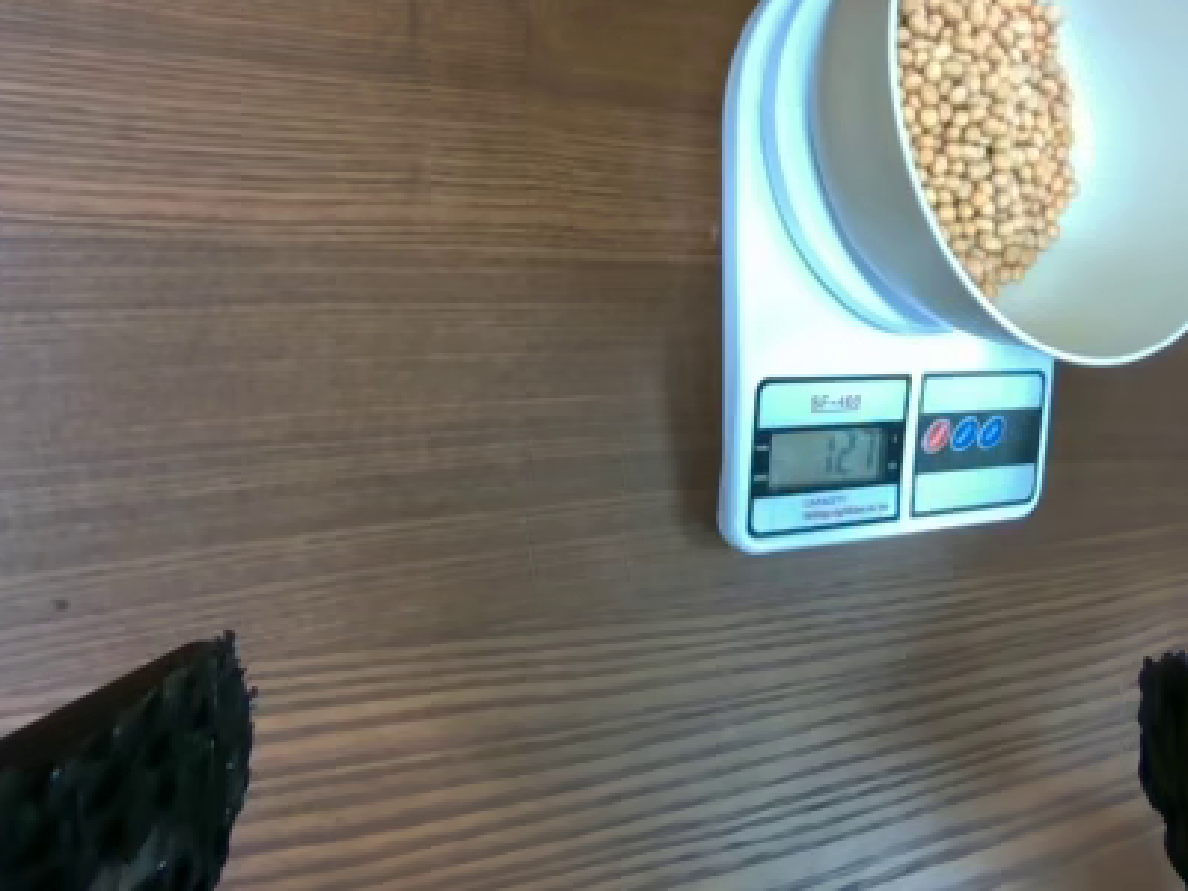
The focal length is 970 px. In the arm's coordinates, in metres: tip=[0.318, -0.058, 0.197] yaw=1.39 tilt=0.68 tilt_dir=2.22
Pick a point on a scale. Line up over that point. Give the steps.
Scale: at (883, 411)
Where the gripper would land: (369, 489)
Gap right in the image: about 0.175 m
Gap up in the image: about 0.022 m
Image right, in the arm's axes = (cos(yaw), sin(yaw)) = (cos(1.39), sin(1.39)) = (0.180, 0.984)
Image up, in the arm's axes = (-sin(yaw), cos(yaw)) = (-0.984, 0.180)
Move = gap right * image right + gap up * image up = 0.175 * (0.180, 0.984) + 0.022 * (-0.984, 0.180) = (0.010, 0.176) m
Goal = tip + move = (0.318, -0.058) + (0.010, 0.176) = (0.328, 0.118) m
Length of the move = sqrt(0.010^2 + 0.176^2) = 0.176 m
Lined up already (within 0.02 m)? 0.176 >= 0.02, so no
